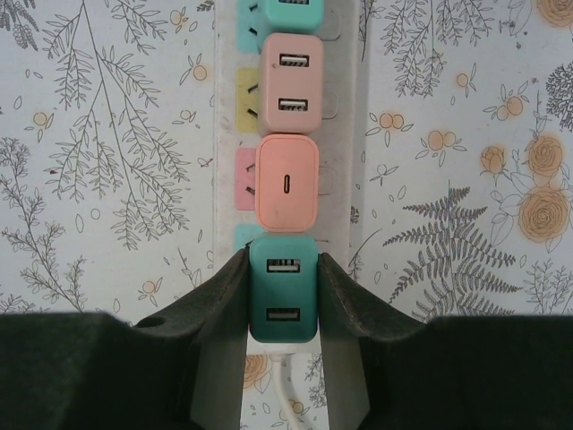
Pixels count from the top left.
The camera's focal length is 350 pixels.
1. Assuming identical actual sizes, which would cover more pixels: the teal USB plug located at x=282, y=288 or the strip?
A: the teal USB plug
B: the strip
A
2. Does a band rising from the image's bottom edge touch the strip before it touches the teal USB plug located at x=282, y=288?
A: yes
B: no
B
